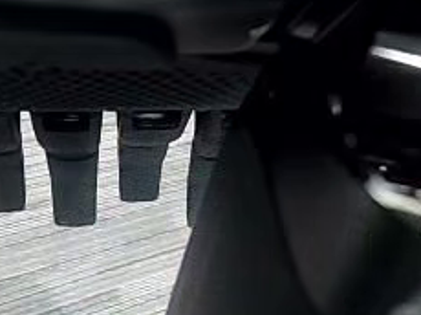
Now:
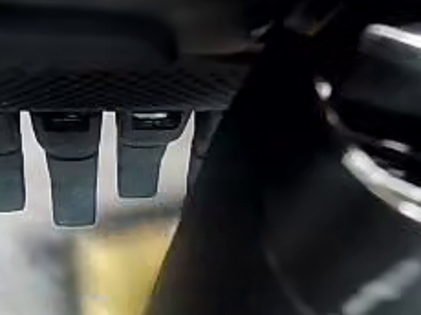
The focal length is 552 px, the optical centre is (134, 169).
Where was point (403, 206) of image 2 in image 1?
moved
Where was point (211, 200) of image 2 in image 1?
on the gripper
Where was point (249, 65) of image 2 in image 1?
on the gripper
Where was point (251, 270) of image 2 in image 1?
on the gripper
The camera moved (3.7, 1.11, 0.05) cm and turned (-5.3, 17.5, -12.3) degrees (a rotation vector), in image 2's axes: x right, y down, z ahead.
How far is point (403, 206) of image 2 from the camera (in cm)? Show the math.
Match in image 1: it moved, so can't triangulate
Depth ~ 5.5 cm
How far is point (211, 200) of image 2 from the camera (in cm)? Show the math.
Match in image 1: it moves with the camera, so can't triangulate
Depth ~ 7.2 cm
